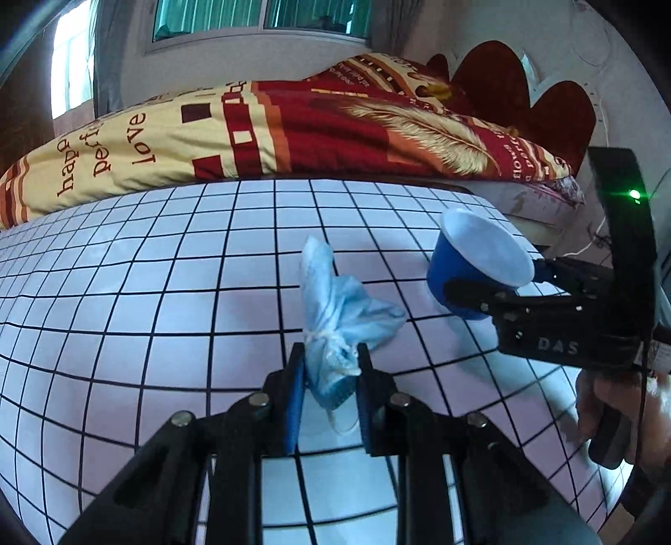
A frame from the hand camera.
Q: From the camera, how far is point [217, 342]? Use centimeters. Roughly is fine.
A: 15 cm
Q: How far is point [266, 324] from where the picture was taken? Use centimeters. Roughly is fine.
A: 16 cm
Q: Measure the straight-line distance from point [279, 481] to point [250, 71]. Use centimeters. Roughly is fine.
A: 187 cm
Q: If I'm looking through this camera, how far away is point [237, 98]? Use centimeters. Roughly is fine.
A: 32 cm
Q: Report the point-to-point distance between point [237, 98] and point [266, 324]. Use centimeters. Roughly is fine.
A: 39 cm
Q: Where along the depth axis is point [250, 71], counting from the camera? Use centimeters. Roughly is fine.
A: 116 cm
